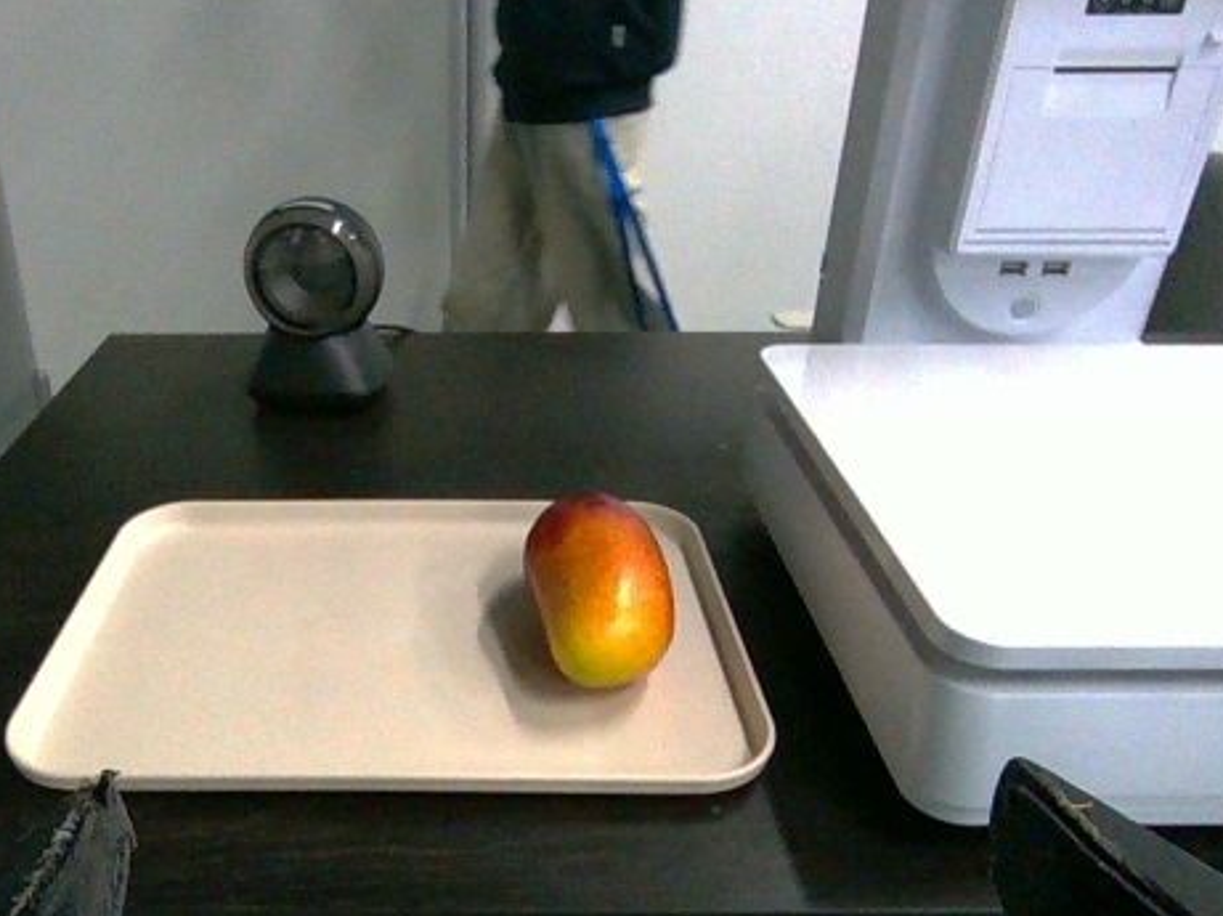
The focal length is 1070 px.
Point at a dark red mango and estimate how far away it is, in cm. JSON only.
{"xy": [595, 588], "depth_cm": 44.0}
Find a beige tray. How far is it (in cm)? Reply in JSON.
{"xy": [279, 654], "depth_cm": 48.5}
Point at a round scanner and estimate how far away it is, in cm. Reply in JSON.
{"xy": [317, 304], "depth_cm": 71.1}
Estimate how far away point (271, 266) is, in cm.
70.4
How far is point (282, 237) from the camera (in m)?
0.695
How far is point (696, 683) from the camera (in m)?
0.460
